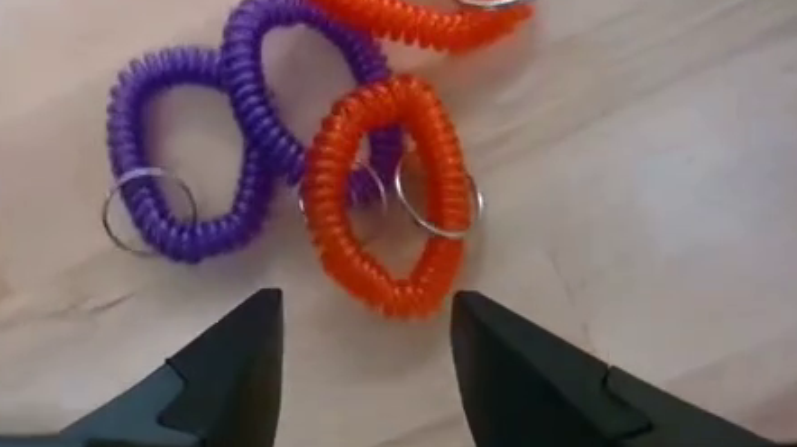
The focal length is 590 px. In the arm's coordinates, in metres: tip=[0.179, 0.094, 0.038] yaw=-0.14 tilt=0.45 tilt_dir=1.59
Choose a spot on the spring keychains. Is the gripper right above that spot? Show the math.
Spring keychains: at (338, 161)
Where the gripper would land: (376, 311)
Offset right in the picture ≈ -0.009 m
Offset up in the picture ≈ 0.036 m
Picture right, in the arm's axes = (cos(yaw), sin(yaw)) = (cos(-0.14), sin(-0.14)) = (0.990, -0.140)
Picture up, in the arm's axes = (-sin(yaw), cos(yaw)) = (0.140, 0.990)
Move = offset right * picture right + offset up * picture up = -0.009 * (0.990, -0.140) + 0.036 * (0.140, 0.990) = (-0.004, 0.037) m
New position = tip + move = (0.179, 0.094) + (-0.004, 0.037) = (0.175, 0.131) m
Distance to move = sqrt((-0.004)^2 + 0.037^2) = 0.037 m
Lined up (within 0.02 m)? 0.037 >= 0.02, so no
